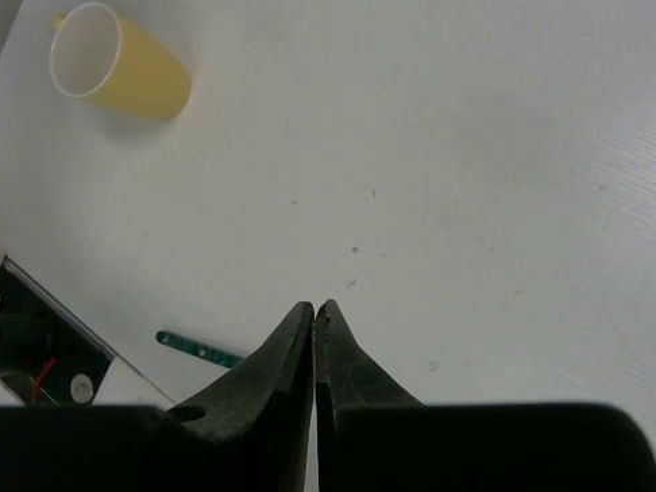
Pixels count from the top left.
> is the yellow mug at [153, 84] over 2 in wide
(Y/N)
Y
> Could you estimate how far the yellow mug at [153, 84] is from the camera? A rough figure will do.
46 cm
